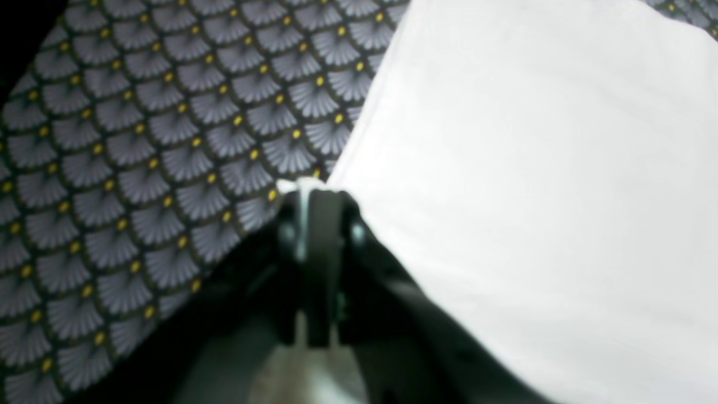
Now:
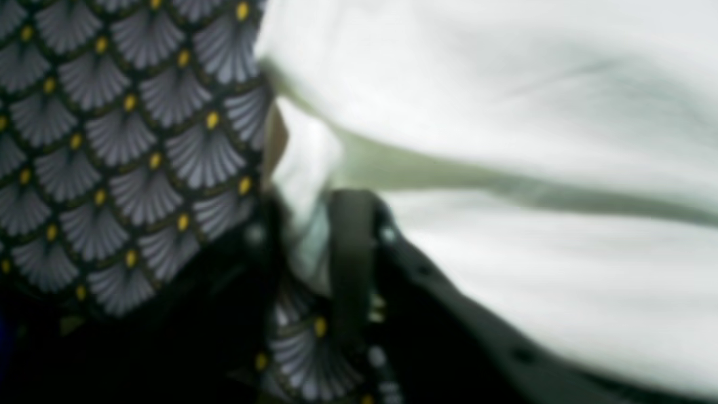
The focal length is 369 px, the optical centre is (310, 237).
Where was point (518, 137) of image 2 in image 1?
out of view
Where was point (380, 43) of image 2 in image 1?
out of view
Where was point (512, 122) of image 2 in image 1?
out of view
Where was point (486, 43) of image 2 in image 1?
out of view
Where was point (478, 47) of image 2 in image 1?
out of view
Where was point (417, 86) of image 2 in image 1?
out of view
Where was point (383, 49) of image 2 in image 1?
out of view
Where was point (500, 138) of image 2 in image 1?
out of view
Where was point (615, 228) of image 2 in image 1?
out of view
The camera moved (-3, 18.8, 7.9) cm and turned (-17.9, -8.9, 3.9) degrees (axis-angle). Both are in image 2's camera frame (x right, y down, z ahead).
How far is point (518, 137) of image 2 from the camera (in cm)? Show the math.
Same point in image 1: out of view, so can't triangulate
Estimated depth ~ 10.8 cm
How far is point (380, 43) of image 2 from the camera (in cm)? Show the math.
Same point in image 1: out of view, so can't triangulate
Estimated depth ~ 11.7 cm
